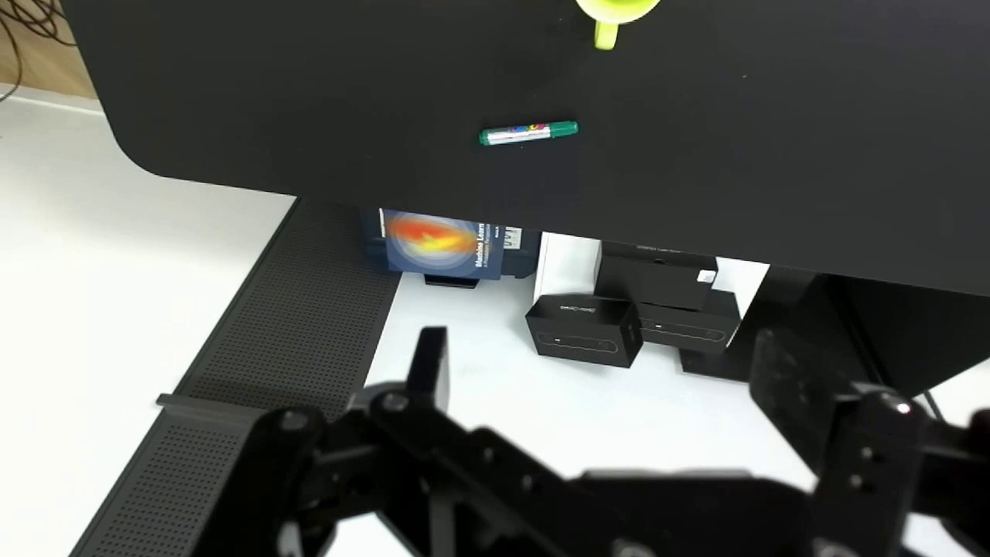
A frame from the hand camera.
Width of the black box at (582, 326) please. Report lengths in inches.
Something like 4.9 in.

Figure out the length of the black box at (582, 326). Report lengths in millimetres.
Approximately 217 mm.

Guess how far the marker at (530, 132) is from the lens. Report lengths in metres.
0.683 m or so.

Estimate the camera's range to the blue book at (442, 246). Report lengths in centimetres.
Roughly 113.8 cm from the viewpoint.

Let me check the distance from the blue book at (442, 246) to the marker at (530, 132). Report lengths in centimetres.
49.2 cm

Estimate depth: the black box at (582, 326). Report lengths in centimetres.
Around 105.2 cm.

